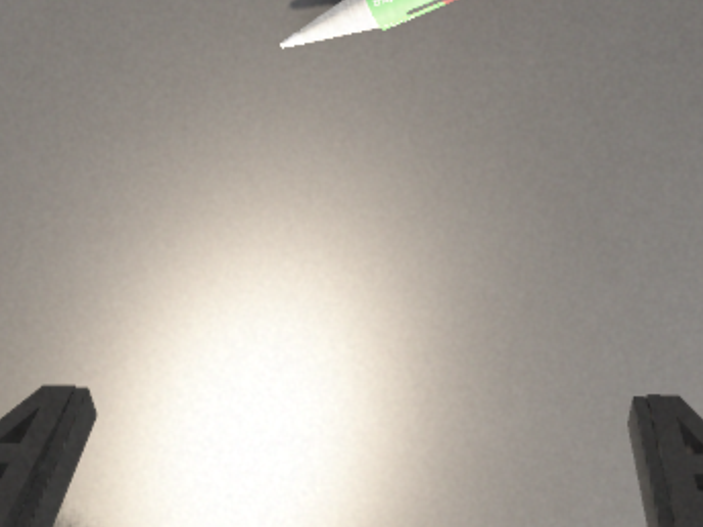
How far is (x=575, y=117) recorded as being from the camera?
264 mm

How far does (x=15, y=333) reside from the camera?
1.114 ft

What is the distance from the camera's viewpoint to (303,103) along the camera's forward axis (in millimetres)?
270

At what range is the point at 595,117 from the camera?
263mm

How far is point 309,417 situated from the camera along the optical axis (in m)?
0.353

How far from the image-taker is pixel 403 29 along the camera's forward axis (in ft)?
0.831
